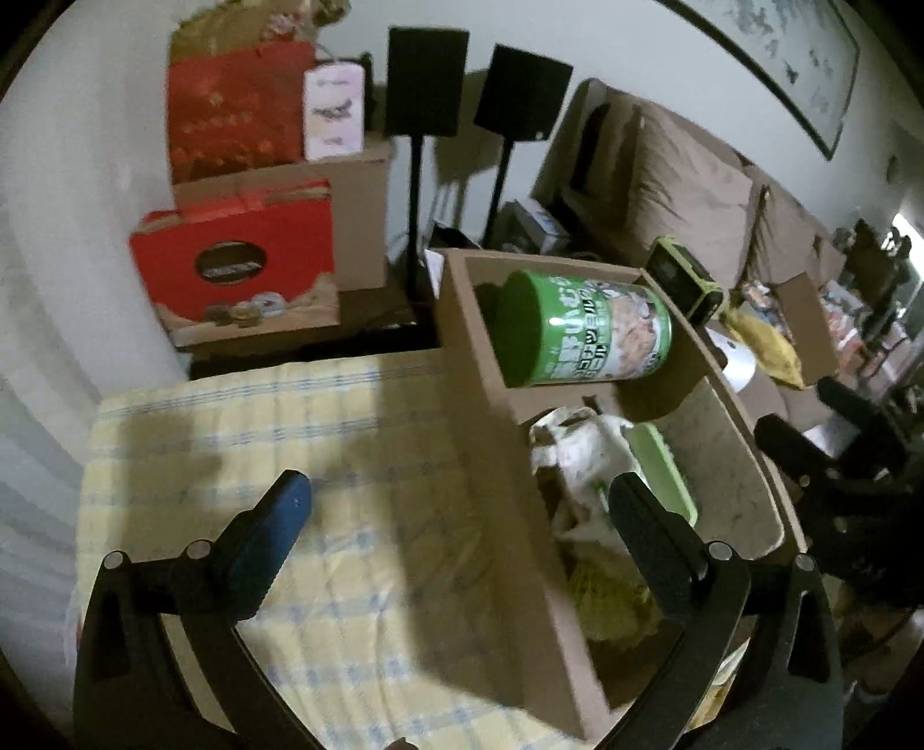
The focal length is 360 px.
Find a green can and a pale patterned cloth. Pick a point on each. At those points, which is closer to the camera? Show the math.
Green can: pixel (556, 329), depth ≈ 25.4 cm
Pale patterned cloth: pixel (373, 631), depth ≈ 18.1 cm
Depths: 18.1 < 25.4
Answer: pale patterned cloth
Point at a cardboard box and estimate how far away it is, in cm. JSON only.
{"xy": [540, 605], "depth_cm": 14.1}
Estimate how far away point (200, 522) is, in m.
0.198
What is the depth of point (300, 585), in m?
0.190
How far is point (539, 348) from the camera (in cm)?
25.9
